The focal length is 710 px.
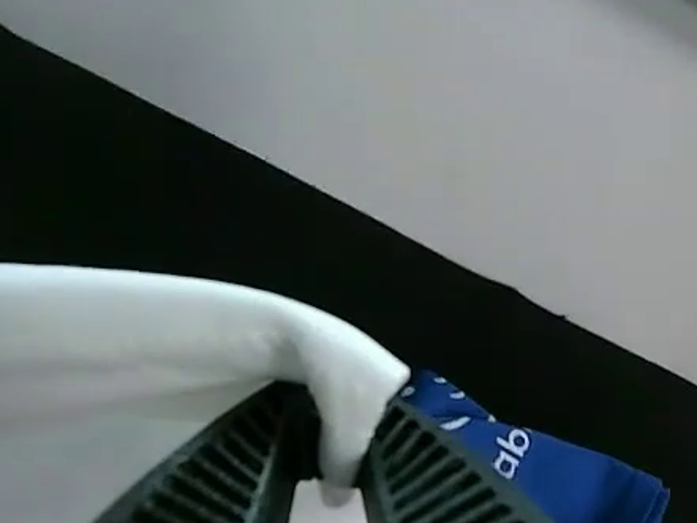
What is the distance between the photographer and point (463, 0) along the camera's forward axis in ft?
1.20

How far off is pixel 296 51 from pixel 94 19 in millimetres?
121

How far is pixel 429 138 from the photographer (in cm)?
42.0

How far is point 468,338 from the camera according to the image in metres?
0.47

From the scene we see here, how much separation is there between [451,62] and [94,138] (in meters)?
0.23

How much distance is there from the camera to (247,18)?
0.40m

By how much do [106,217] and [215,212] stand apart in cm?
6.4

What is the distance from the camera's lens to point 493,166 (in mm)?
422

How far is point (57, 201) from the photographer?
0.43m

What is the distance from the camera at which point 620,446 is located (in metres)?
0.47

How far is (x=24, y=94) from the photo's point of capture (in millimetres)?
460

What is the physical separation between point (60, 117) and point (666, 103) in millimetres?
358

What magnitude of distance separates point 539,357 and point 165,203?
268 millimetres

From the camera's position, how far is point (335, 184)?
455 millimetres

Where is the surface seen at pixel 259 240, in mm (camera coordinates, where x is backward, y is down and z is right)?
(-457, -13, -56)

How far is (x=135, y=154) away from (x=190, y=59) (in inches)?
2.94

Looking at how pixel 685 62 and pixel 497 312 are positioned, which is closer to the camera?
pixel 685 62

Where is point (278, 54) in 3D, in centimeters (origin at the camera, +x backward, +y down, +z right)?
(-40.9, -11.6, -3.9)

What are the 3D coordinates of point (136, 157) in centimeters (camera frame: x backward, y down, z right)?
(-46.1, -6.6, -13.3)
